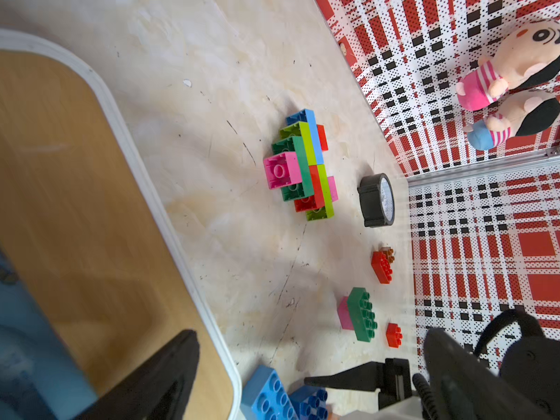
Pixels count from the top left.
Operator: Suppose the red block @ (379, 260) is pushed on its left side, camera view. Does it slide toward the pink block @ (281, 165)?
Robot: no
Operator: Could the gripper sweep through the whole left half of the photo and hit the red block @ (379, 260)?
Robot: no
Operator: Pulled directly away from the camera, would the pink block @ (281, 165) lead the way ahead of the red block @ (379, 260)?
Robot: no
